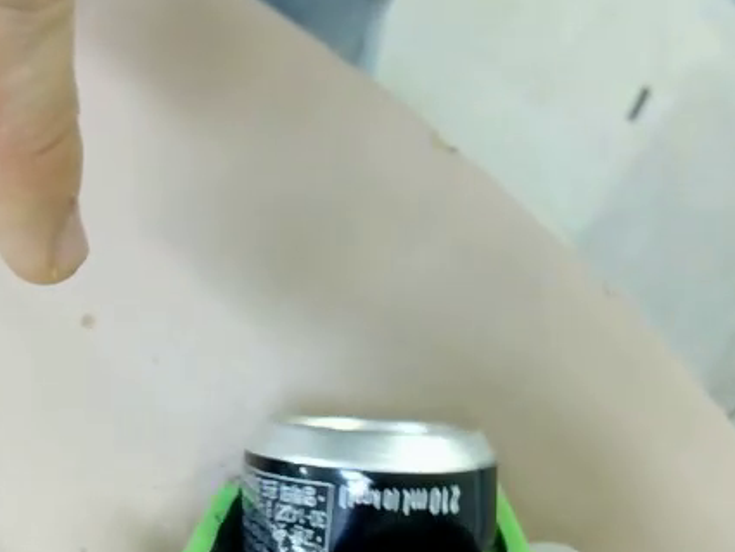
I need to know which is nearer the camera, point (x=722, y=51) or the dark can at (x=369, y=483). the dark can at (x=369, y=483)
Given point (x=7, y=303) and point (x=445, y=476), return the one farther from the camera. point (x=7, y=303)
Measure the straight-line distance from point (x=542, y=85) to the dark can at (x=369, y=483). ~113.5 cm
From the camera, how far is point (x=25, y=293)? ~14.9 cm
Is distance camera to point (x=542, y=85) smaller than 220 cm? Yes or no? yes
